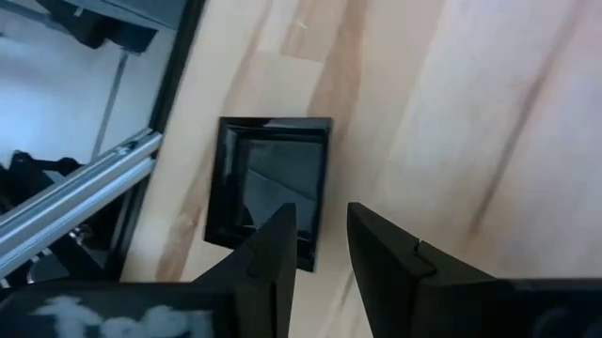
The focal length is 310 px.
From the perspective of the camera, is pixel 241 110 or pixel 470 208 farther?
pixel 241 110

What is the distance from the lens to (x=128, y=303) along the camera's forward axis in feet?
0.12

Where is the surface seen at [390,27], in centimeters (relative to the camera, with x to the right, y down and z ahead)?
(3.9, -5.9, 12.9)

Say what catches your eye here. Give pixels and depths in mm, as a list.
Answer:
- square plate [271, 183]: 144 mm

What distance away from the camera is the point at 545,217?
0.10 metres

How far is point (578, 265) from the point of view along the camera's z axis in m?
0.09

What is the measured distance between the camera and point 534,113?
0.10 m

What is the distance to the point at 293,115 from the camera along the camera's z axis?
0.15 m

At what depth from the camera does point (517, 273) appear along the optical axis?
0.10 m

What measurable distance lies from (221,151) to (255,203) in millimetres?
30

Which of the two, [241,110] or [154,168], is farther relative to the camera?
[154,168]

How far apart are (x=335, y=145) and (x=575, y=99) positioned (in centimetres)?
8.3

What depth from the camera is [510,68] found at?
107 mm

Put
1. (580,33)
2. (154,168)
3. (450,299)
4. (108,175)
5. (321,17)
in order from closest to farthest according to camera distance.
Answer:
(450,299) < (580,33) < (321,17) < (108,175) < (154,168)

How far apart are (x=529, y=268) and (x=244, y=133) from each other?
12.4 cm

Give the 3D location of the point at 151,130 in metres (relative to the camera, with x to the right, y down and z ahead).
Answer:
(-0.096, -0.024, 0.199)

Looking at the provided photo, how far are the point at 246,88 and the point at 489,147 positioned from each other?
0.385ft

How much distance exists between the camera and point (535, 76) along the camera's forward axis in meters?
0.10
